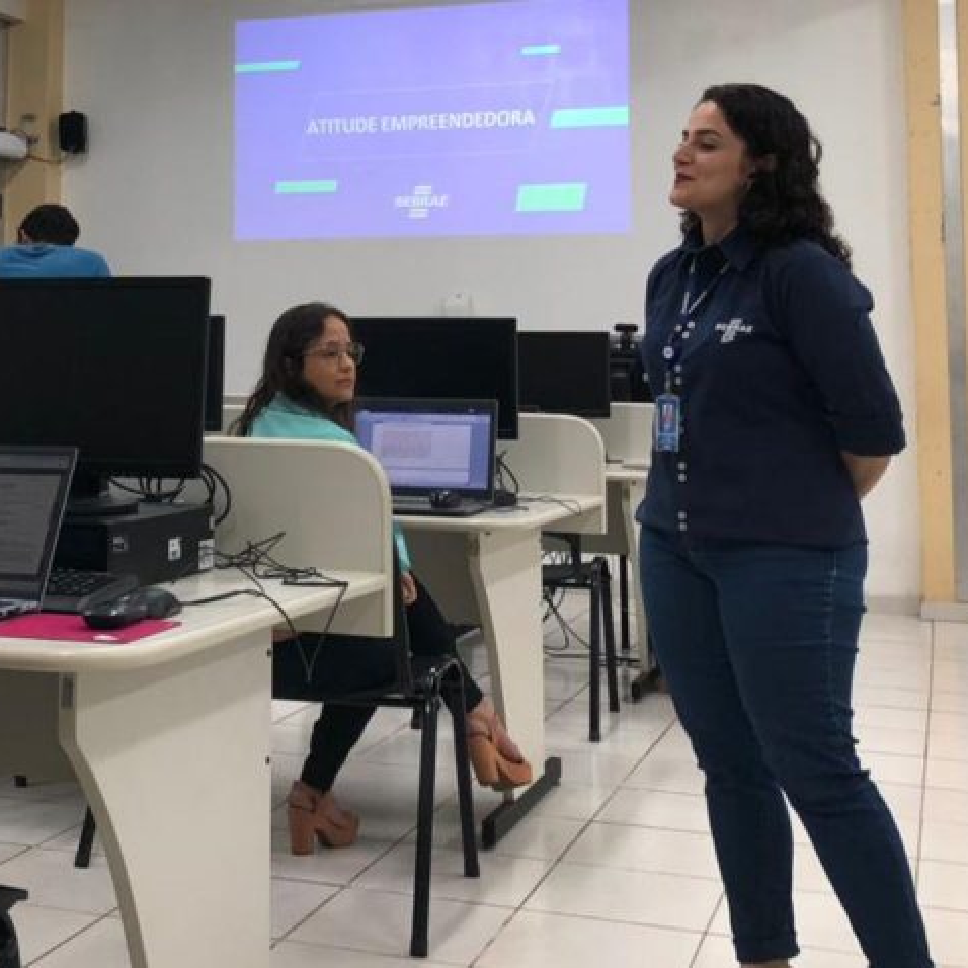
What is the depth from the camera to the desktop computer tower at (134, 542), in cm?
205.9
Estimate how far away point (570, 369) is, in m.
4.340
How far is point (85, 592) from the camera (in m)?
1.871
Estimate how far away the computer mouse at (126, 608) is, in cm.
167.3
